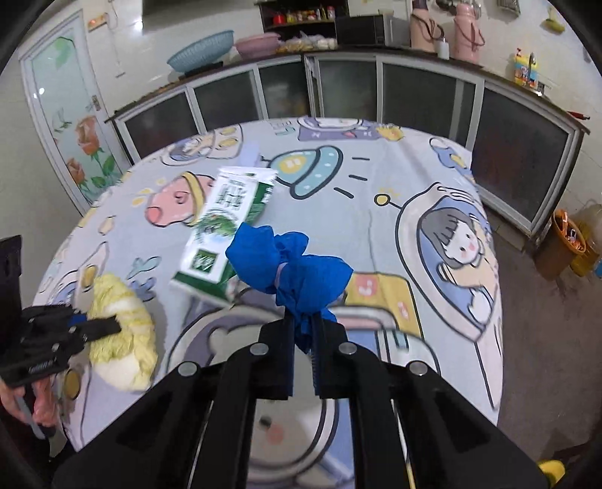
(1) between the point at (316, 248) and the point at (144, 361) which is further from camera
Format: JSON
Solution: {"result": "point at (316, 248)"}
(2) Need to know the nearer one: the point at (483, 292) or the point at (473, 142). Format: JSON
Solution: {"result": "point at (483, 292)"}
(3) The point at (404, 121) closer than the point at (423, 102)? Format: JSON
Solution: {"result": false}
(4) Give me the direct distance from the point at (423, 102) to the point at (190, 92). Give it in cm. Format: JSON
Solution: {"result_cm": 130.5}
